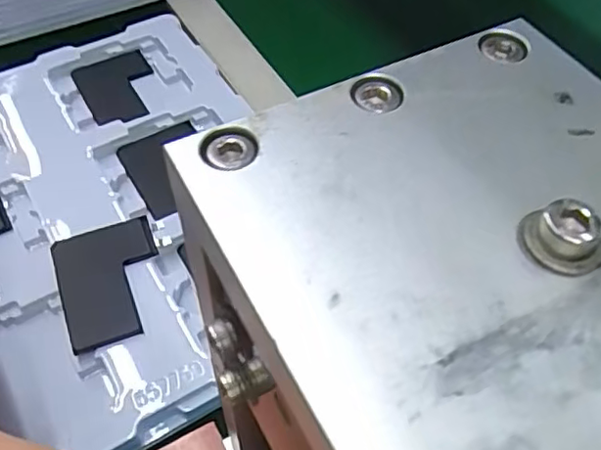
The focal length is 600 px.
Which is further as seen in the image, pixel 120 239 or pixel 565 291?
pixel 120 239

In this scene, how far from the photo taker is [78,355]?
0.322 meters

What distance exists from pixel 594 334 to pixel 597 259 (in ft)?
0.040

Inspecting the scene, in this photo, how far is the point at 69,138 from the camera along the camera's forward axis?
0.431 meters

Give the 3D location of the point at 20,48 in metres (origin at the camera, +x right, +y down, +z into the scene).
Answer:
(-0.246, -0.155, 0.527)

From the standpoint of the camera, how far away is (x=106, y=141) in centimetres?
42.3

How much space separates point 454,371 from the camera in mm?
77

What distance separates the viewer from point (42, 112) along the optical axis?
43.7 centimetres

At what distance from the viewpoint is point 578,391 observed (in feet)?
0.249

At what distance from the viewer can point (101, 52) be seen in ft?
1.591

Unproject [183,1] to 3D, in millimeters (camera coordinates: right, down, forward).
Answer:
(-108, -206, 554)

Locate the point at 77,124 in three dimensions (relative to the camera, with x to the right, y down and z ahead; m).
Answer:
(-0.162, -0.073, 0.437)

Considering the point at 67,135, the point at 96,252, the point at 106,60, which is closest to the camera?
the point at 96,252

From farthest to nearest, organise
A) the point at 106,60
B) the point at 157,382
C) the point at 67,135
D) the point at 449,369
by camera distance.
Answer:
1. the point at 106,60
2. the point at 67,135
3. the point at 157,382
4. the point at 449,369

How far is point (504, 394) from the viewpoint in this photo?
76mm

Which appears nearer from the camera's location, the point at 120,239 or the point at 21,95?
the point at 120,239

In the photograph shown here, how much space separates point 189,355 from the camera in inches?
12.67

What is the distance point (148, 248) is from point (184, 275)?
27 mm

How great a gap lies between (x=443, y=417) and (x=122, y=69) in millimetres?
477

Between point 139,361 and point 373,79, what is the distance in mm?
254

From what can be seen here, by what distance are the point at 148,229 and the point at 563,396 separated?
320mm

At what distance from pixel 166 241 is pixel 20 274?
93 mm

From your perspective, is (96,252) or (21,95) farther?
(21,95)
